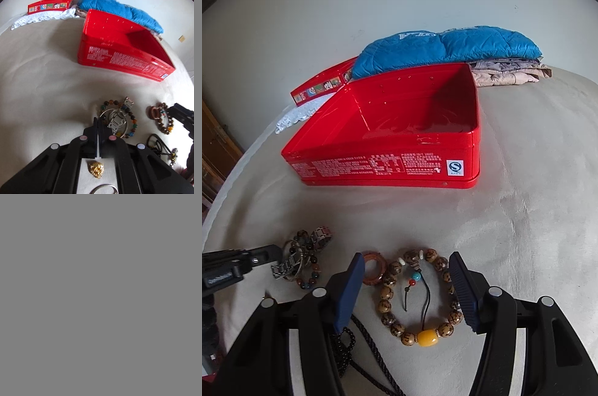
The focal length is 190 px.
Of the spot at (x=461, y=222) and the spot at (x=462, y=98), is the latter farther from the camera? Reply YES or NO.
YES.
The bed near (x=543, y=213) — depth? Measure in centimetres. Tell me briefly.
Estimated at 13.9 centimeters.
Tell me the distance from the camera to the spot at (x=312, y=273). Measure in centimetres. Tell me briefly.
It's roughly 16.5 centimeters from the lens.
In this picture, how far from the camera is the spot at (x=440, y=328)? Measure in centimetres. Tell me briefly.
It's 10.7 centimeters away.
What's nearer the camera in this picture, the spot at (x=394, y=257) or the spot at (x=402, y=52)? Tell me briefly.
The closer one is the spot at (x=394, y=257).
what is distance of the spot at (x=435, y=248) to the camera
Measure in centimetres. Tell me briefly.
The spot at (x=435, y=248) sits about 15.4 centimeters away.
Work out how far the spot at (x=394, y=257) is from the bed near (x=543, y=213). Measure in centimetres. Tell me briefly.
Approximately 14.7 centimeters.
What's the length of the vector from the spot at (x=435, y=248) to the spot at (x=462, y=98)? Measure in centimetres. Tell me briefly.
It's about 27.4 centimeters.
